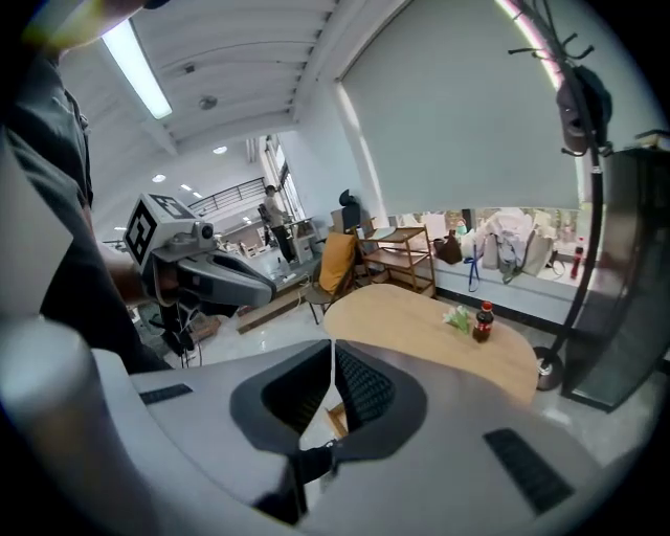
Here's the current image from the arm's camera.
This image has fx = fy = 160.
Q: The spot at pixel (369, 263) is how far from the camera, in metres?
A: around 2.04 m
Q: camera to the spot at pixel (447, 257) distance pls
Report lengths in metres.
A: around 1.10 m
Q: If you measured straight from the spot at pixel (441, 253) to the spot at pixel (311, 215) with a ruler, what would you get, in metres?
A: around 2.80 m
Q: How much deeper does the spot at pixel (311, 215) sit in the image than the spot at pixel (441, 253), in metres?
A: around 2.22 m
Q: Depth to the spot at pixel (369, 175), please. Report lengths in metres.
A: around 1.68 m
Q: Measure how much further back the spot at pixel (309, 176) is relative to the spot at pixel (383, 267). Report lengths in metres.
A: around 0.75 m
